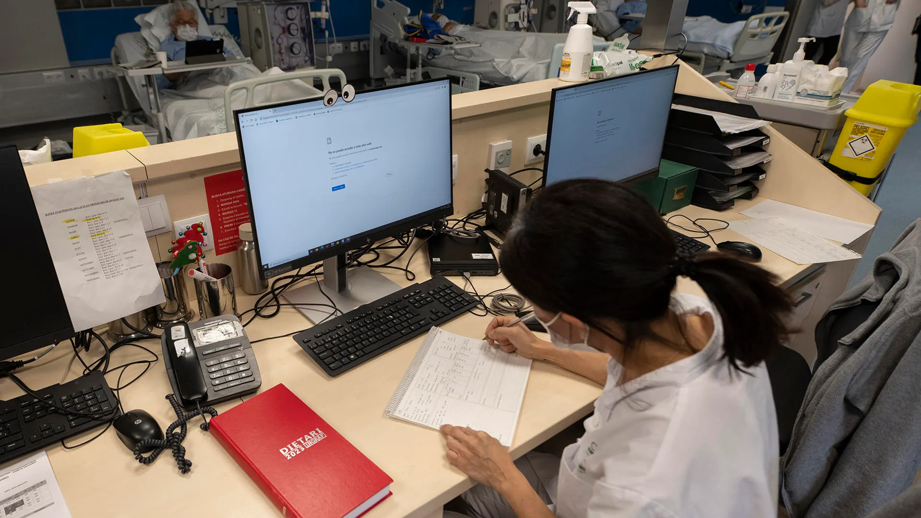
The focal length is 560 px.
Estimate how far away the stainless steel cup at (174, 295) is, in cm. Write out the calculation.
Opposite edges: (169, 261), (172, 322)
Real span ≈ 12.8 cm
Span in the image = √((172 − 169)² + (322 − 261)²) = 61 px
Distance = focal length × real span ÷ span in the image = 560 × 12.8 ÷ 61 = 117.5 cm
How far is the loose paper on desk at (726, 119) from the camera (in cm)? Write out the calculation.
Opposite edges: (671, 107), (766, 125)
Real span ≈ 32.3 cm
Span in the image = √((766 − 671)² + (125 − 107)²) = 97 px
Distance = focal length × real span ÷ span in the image = 560 × 32.3 ÷ 97 = 186.5 cm
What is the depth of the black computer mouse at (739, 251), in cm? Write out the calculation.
Opposite edges: (717, 243), (761, 259)
Real span ≈ 13.2 cm
Span in the image = √((761 − 717)² + (259 − 243)²) = 47 px
Distance = focal length × real span ÷ span in the image = 560 × 13.2 ÷ 47 = 157.3 cm
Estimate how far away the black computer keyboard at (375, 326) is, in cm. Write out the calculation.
Opposite edges: (310, 357), (461, 288)
Real span ≈ 35.0 cm
Span in the image = √((461 − 310)² + (357 − 288)²) = 166 px
Distance = focal length × real span ÷ span in the image = 560 × 35.0 ÷ 166 = 118.1 cm
